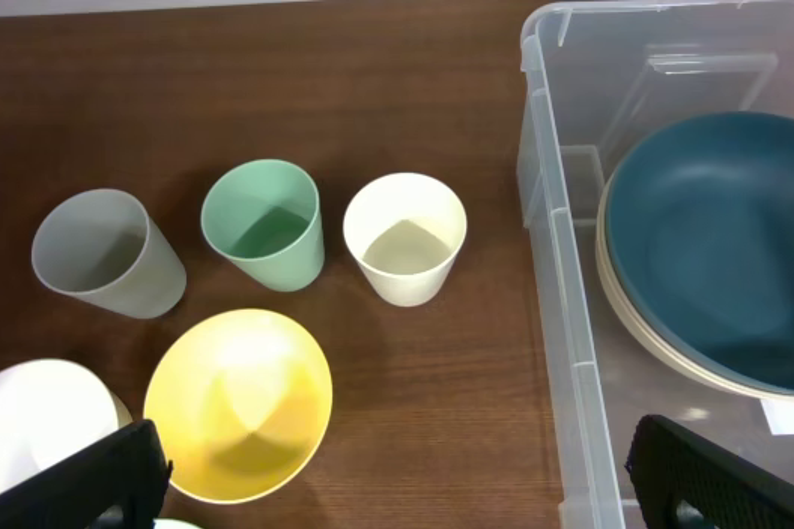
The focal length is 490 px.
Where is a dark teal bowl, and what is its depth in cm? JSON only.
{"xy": [743, 212], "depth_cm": 35.8}
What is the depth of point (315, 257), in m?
0.351
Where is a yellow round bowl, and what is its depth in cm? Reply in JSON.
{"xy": [239, 389], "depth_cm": 35.1}
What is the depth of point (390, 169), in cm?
42.9
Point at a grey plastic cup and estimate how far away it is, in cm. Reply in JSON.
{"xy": [106, 262], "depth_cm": 36.0}
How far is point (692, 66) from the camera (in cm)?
33.8
